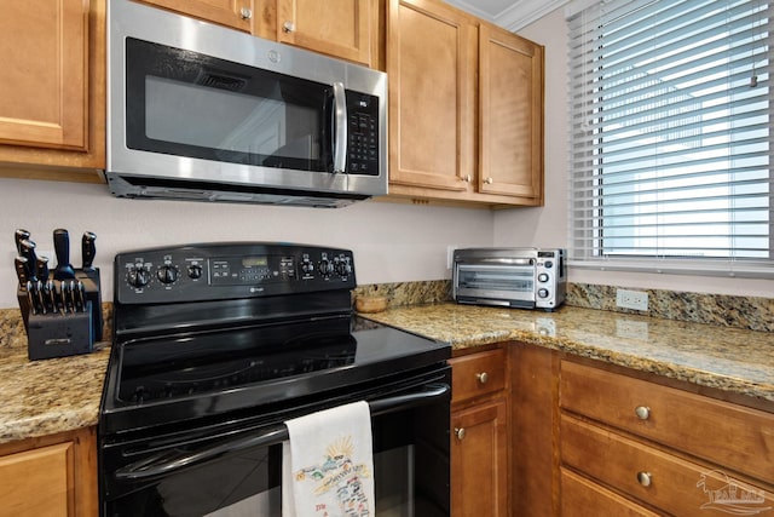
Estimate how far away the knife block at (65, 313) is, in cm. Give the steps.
Opposite edges: (74, 269), (74, 356)
Actual size ~ 22.5 cm
Size in pixels = 356 - 269 = 87 px
Focal length ~ 400 px
Depth = focal length * actual size / size in pixels = 400 * 22.5 / 87 = 103.4 cm
